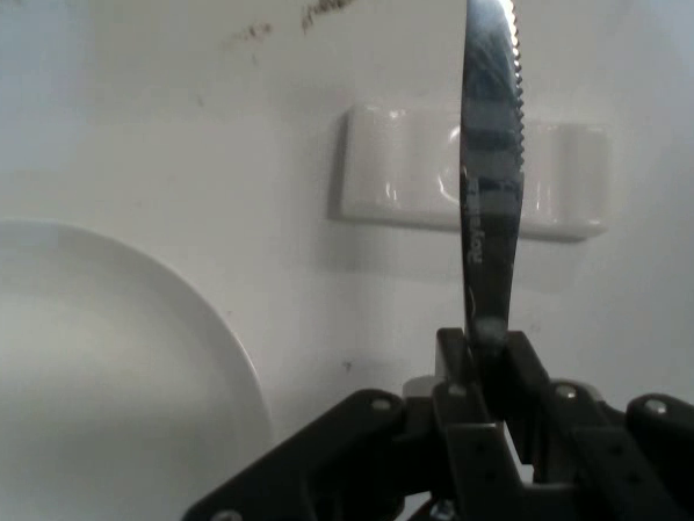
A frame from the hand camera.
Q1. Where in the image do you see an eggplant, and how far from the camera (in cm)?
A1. Not found

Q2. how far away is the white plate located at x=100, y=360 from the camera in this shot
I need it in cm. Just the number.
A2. 27.3

